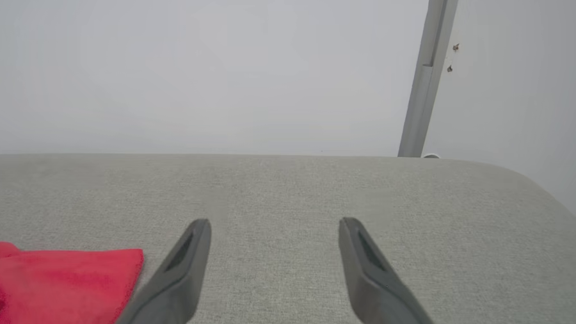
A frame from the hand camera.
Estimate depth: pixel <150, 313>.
About 69 millimeters
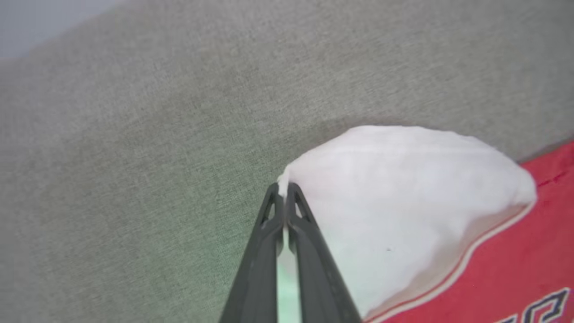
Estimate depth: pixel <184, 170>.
About 142 millimeters
